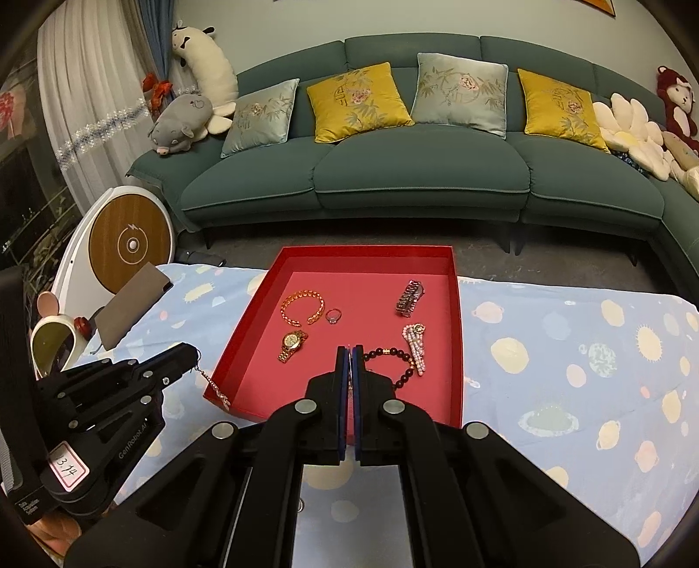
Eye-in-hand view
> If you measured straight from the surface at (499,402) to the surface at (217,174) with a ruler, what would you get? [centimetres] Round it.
123 cm.
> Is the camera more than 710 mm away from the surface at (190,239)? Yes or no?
Yes.
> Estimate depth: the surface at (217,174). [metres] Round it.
1.01 m.
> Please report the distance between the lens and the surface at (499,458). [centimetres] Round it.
5 cm.
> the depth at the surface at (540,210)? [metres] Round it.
0.69 m.
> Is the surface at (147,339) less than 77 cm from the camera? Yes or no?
Yes.
